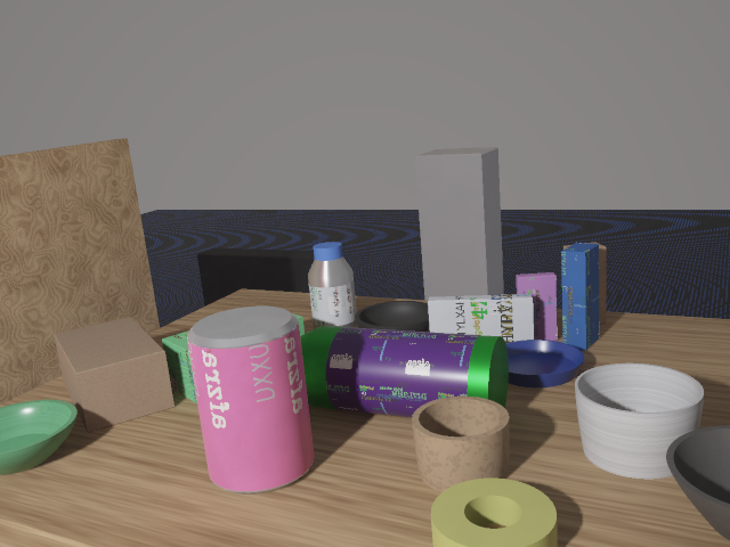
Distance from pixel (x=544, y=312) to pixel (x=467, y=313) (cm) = 7.8
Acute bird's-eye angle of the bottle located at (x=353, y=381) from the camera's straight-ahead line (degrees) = 66
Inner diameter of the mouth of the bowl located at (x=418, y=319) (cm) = 7.7
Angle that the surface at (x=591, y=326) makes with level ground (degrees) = 90
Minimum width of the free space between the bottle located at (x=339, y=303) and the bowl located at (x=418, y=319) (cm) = 0.7
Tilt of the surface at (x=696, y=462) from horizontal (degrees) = 58
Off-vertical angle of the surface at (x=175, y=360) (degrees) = 0
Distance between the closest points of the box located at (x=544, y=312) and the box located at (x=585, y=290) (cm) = 1.2
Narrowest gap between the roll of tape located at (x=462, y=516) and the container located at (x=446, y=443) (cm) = 1.2
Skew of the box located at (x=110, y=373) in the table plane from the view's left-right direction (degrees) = 59
